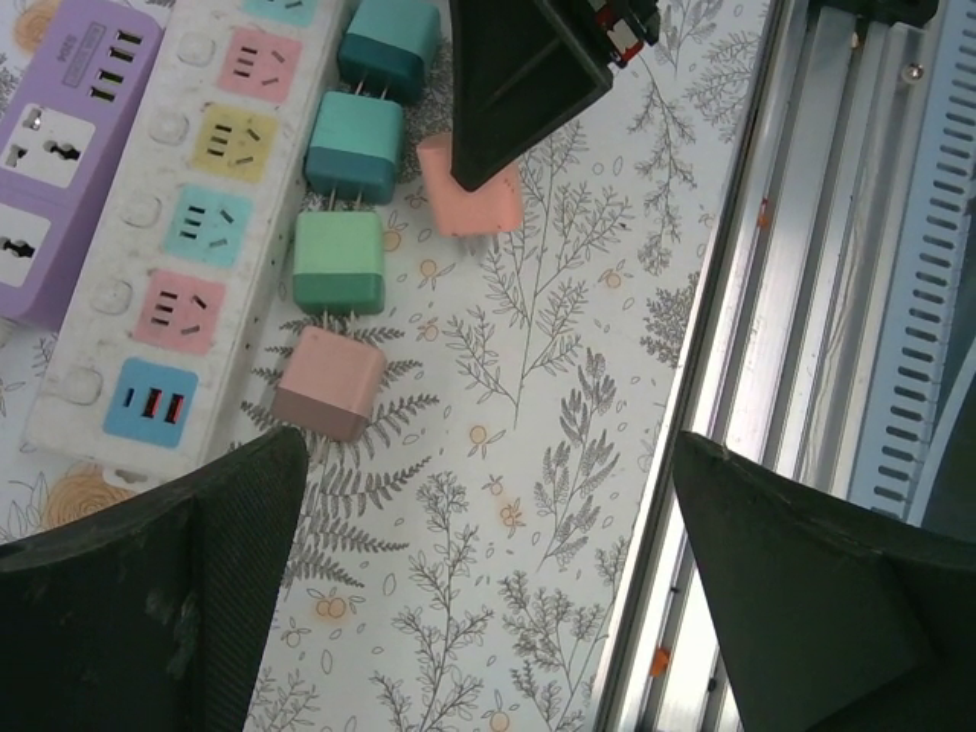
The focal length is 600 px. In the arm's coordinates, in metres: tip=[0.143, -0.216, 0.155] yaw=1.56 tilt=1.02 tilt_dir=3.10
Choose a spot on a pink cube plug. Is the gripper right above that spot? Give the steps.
Pink cube plug: pixel (331, 382)
Spot straight below the gripper: (474, 449)
Gap right in the image ~ -0.065 m
Gap up in the image ~ 0.030 m
Image right, in the arm's axes = (cos(yaw), sin(yaw)) = (cos(1.56), sin(1.56)) = (0.011, 1.000)
Image up, in the arm's axes = (-sin(yaw), cos(yaw)) = (-1.000, 0.011)
Move = gap right * image right + gap up * image up = -0.065 * (0.011, 1.000) + 0.030 * (-1.000, 0.011) = (-0.031, -0.065) m
Target = tip + move = (0.143, -0.216) + (-0.031, -0.065) = (0.112, -0.281) m
Distance to move = sqrt((-0.031)**2 + (-0.065)**2) = 0.072 m
Lined up (within 0.02 m)? 0.072 >= 0.02, so no
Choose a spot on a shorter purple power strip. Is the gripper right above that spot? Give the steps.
Shorter purple power strip: pixel (69, 138)
Spot straight below the gripper: (474, 449)
Gap right in the image ~ -0.190 m
Gap up in the image ~ 0.142 m
Image right, in the arm's axes = (cos(yaw), sin(yaw)) = (cos(1.56), sin(1.56)) = (0.011, 1.000)
Image up, in the arm's axes = (-sin(yaw), cos(yaw)) = (-1.000, 0.011)
Move = gap right * image right + gap up * image up = -0.190 * (0.011, 1.000) + 0.142 * (-1.000, 0.011) = (-0.144, -0.188) m
Target = tip + move = (0.143, -0.216) + (-0.144, -0.188) = (-0.001, -0.404) m
Distance to move = sqrt((-0.144)**2 + (-0.188)**2) = 0.237 m
Lined up (within 0.02 m)? 0.237 >= 0.02, so no
